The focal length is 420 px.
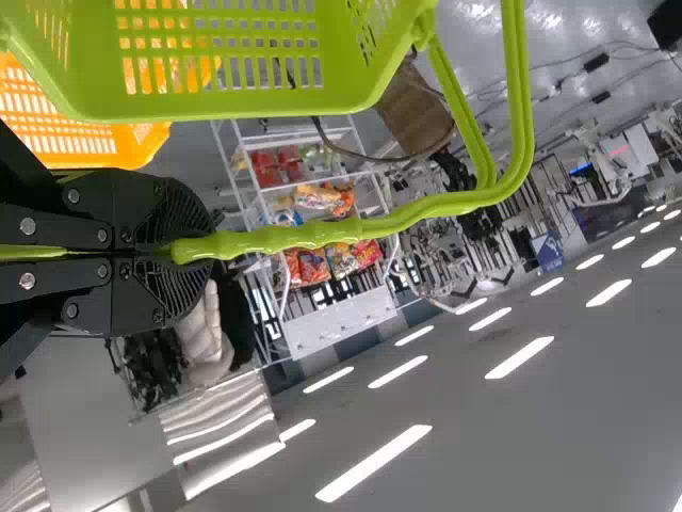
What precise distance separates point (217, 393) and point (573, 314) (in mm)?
5039

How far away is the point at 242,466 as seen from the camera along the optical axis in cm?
403.7

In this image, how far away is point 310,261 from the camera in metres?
2.216

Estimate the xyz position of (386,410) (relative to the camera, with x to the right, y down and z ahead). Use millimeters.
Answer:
(579, 1985, 5243)

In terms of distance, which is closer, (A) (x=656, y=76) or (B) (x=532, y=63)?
(B) (x=532, y=63)

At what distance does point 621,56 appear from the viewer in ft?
13.415

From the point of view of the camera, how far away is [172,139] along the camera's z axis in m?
2.554

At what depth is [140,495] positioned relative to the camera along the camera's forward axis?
3545 millimetres

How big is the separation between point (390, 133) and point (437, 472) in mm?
2834

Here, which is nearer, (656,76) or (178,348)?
(178,348)

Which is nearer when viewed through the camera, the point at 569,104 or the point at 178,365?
the point at 178,365

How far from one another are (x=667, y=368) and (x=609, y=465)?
1.423m

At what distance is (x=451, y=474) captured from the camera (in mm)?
3071

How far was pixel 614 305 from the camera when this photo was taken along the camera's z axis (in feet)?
18.517

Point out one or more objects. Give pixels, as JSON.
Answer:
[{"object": "handle", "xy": [352, 227]}]

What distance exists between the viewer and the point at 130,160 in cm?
78.5

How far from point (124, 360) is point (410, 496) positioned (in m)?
2.545

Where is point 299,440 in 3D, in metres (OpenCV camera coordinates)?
(-0.521, 2.441, 5.412)
